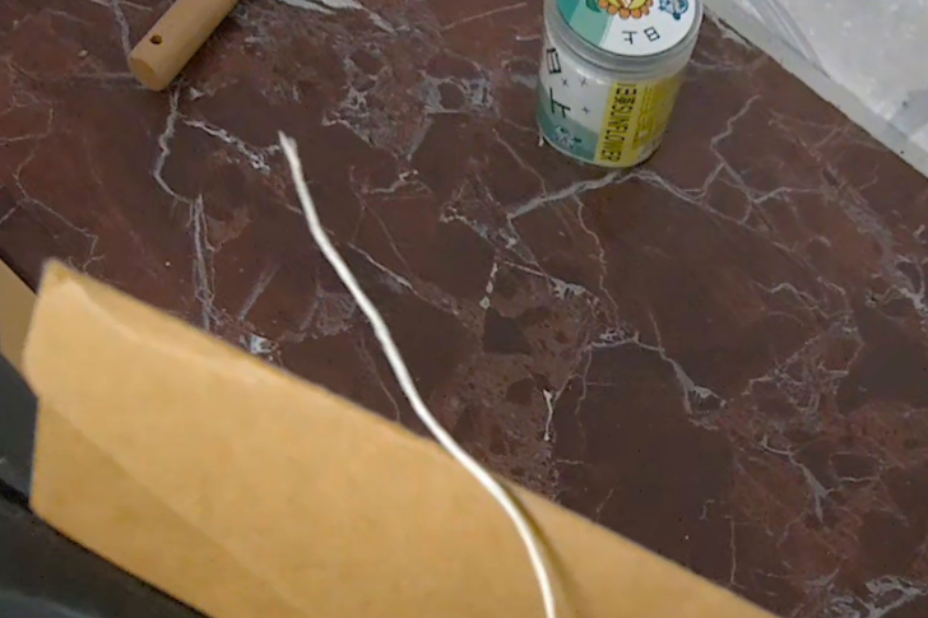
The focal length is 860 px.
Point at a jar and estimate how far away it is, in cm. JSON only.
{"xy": [621, 7], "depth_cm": 45.1}
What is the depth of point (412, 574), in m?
0.114
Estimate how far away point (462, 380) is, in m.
0.460
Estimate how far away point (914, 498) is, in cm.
47.7
